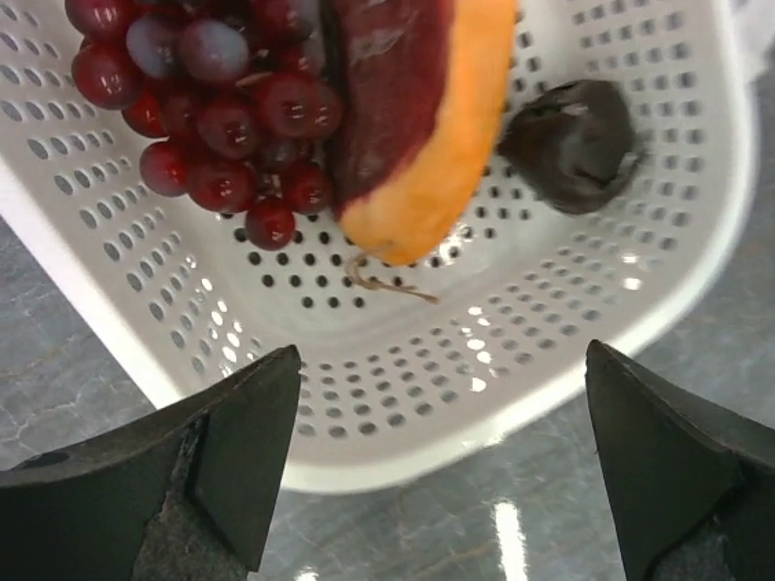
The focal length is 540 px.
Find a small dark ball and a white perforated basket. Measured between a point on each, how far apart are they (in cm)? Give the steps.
Small dark ball: pixel (570, 143), depth ≈ 22.2 cm
White perforated basket: pixel (550, 400), depth ≈ 21.2 cm
Difference across the image ≈ 10.4 cm
Depth difference = 22.2 - 21.2 = 1.0 cm
Distance = √(difference across the image² + depth difference²) = √(10.4² + 1.0²) = 10.4 cm
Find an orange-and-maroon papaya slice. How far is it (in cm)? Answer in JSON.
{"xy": [412, 84], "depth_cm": 22.3}
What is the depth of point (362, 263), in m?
0.260
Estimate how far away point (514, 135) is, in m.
0.243
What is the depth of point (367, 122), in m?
0.223
